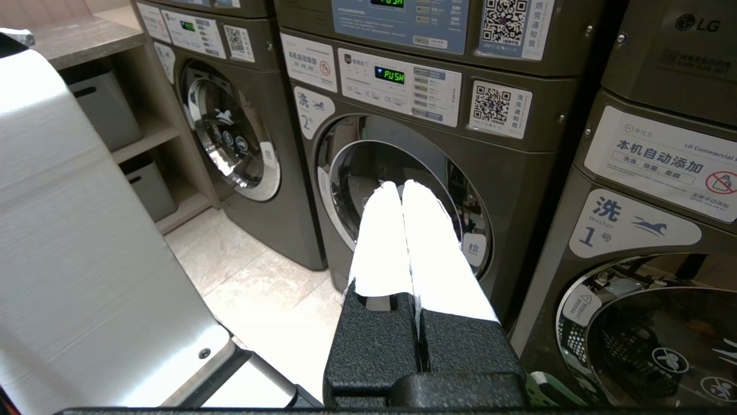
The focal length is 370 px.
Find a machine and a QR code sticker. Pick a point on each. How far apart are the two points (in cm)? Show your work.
Machine: pixel (219, 52), depth: about 107.4 cm
QR code sticker: pixel (505, 35), depth: about 56.0 cm
Gap across the image: about 67.4 cm
Depth gap = 107.4 - 56.0 = 51.4 cm
Total distance = sqrt(gap across the image^2 + depth gap^2) = sqrt(67.4^2 + 51.4^2) = 84.8 cm
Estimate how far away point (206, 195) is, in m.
1.928
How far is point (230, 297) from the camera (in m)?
1.522
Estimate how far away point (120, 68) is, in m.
1.649
